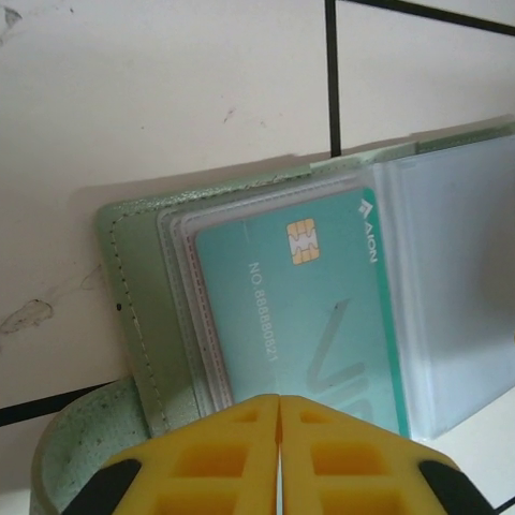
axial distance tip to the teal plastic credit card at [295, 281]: 0.034 metres
